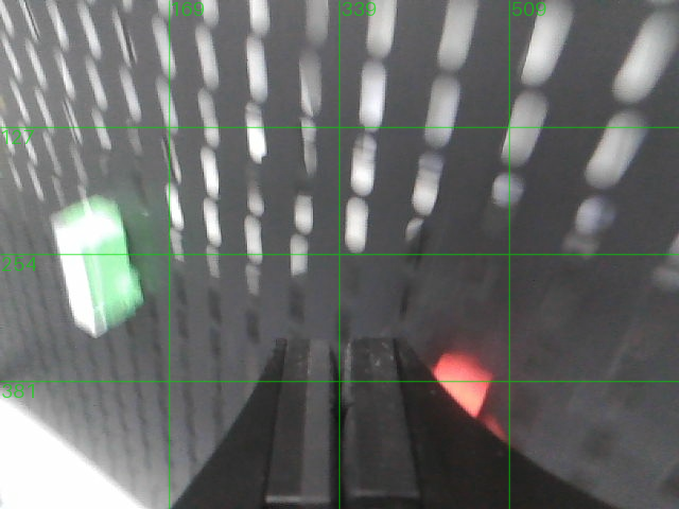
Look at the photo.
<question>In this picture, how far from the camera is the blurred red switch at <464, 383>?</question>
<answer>14.2 centimeters.</answer>
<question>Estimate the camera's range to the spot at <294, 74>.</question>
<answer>13.2 centimeters.</answer>
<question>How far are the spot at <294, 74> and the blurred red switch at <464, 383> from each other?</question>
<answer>9.3 centimeters.</answer>
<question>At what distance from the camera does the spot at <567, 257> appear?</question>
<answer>11.6 centimeters.</answer>
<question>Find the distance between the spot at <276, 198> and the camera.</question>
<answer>15.2 centimeters.</answer>
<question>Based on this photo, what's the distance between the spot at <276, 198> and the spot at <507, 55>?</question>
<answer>7.4 centimeters.</answer>
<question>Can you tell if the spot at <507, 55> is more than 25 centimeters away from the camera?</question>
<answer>No.</answer>
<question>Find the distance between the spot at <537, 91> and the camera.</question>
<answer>10.7 centimeters.</answer>
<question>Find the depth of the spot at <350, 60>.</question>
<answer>12.3 centimeters.</answer>
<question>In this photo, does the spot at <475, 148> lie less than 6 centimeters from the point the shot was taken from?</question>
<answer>No.</answer>
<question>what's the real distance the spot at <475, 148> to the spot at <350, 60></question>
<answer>3.6 centimeters.</answer>
